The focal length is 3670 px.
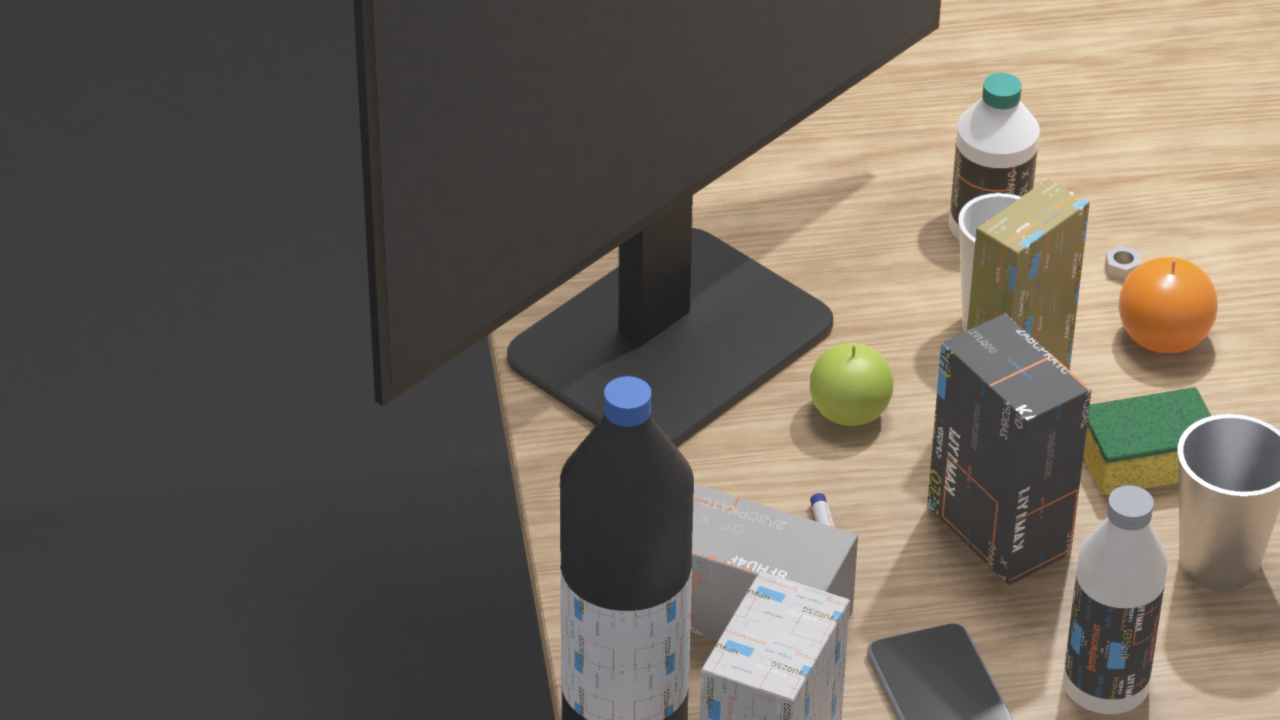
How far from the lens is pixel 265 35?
4.309 metres

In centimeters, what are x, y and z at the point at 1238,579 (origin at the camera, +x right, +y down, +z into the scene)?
(43.1, 15.8, 264.4)

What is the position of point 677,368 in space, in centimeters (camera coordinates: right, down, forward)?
(2.9, 0.7, 280.8)

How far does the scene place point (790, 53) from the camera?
2764mm

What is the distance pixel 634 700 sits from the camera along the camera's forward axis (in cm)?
247.7

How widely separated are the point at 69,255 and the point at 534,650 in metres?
0.784

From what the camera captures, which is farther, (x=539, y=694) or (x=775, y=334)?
(x=539, y=694)

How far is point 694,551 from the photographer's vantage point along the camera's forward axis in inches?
100.98

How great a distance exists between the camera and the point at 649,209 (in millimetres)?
2720

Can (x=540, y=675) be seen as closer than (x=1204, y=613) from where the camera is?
No

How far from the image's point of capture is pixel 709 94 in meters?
2.706

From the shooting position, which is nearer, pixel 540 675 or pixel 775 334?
pixel 775 334

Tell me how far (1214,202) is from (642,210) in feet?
1.749

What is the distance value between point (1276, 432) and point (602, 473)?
1.781ft

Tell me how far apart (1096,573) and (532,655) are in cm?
118.0

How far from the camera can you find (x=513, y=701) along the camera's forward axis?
3.535 metres

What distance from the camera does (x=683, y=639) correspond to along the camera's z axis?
8.104ft

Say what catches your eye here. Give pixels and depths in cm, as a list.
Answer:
- monitor (586, 170): 263.2 cm
- bottle (1116, 607): 249.1 cm
